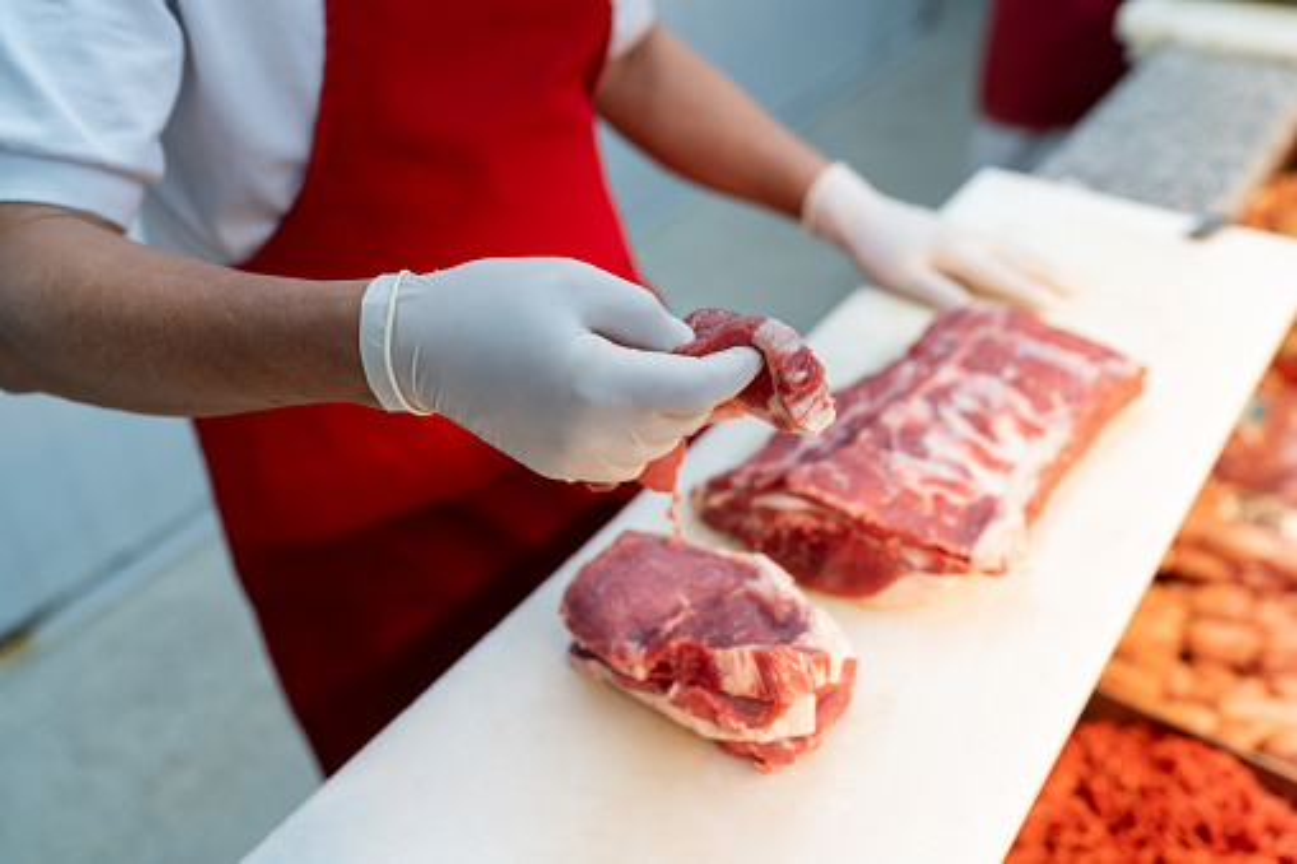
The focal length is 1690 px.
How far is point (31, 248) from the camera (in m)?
0.857
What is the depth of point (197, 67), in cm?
90.8
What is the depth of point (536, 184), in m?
1.025
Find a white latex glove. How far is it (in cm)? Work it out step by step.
Pixel: (544, 360)
Opposite edges: (360, 324), (732, 396)
Size in pixels = sqrt((732 - 360)^2 + (396 - 324)^2) = 379 px
Actual size: about 18.0 cm
Distance = focal length * actual size / size in pixels = 1690 * 18.0 / 379 = 80.3 cm
